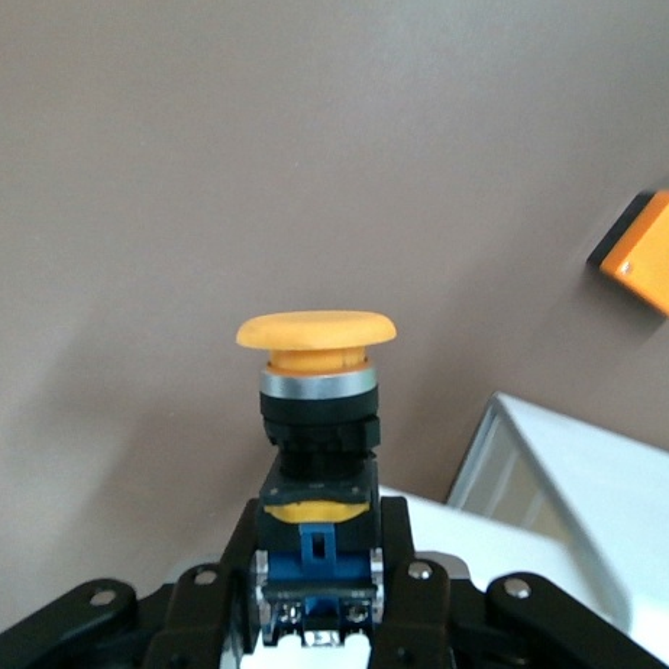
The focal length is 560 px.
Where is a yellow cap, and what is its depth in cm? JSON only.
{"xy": [322, 342], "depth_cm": 13.0}
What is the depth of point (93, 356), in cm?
51.6
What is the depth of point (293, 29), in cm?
44.1
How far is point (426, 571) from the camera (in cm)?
11.6
